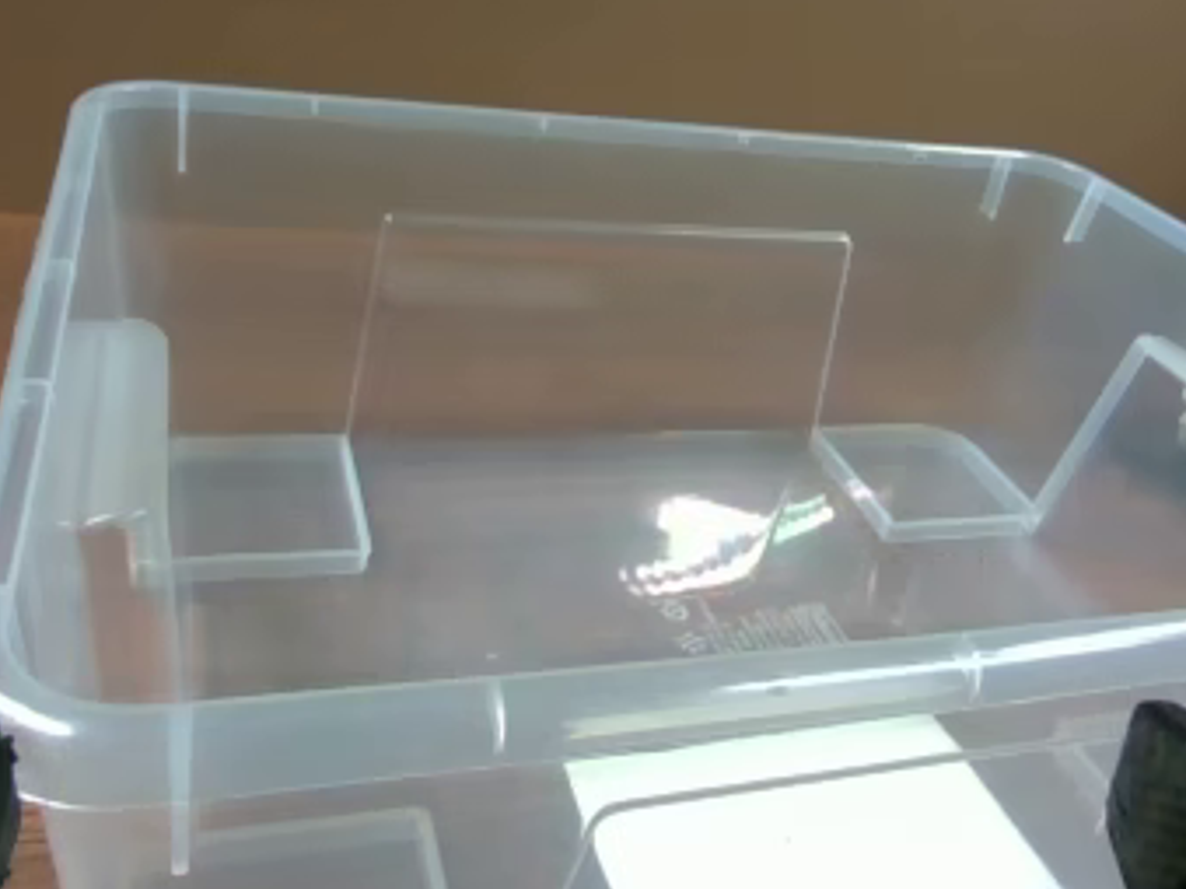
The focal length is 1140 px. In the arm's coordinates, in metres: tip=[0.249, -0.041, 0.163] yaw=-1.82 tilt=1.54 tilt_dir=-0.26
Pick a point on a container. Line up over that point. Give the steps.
Container: pixel (634, 491)
Where the gripper would land: below the picture
Gap right in the picture ~ 0.055 m
Gap up in the picture ~ 0.299 m
Picture right, in the arm's axes = (cos(yaw), sin(yaw)) = (cos(-1.82), sin(-1.82)) = (-0.247, -0.969)
Picture up, in the arm's axes = (-sin(yaw), cos(yaw)) = (0.969, -0.247)
Move = gap right * picture right + gap up * picture up = 0.055 * (-0.247, -0.969) + 0.299 * (0.969, -0.247) = (0.276, -0.127) m
New position = tip + move = (0.249, -0.041) + (0.276, -0.127) = (0.525, -0.168) m
Length of the move = sqrt(0.276**2 + (-0.127)**2) = 0.304 m
Already lined up (within 0.02 m)? 0.304 >= 0.02, so no
